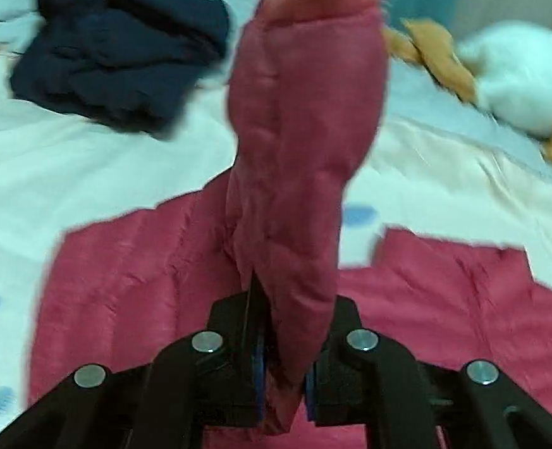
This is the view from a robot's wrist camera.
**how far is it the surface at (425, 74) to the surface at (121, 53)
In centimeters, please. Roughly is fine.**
58 centimeters

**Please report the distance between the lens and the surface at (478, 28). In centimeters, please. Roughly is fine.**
102 centimeters, roughly.

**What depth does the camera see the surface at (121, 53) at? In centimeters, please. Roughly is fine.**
The surface at (121, 53) sits about 42 centimeters away.

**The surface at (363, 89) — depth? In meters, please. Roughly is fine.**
The depth is 0.06 meters.

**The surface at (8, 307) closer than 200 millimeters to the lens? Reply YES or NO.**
NO

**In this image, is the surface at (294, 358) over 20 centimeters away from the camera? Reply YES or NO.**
NO

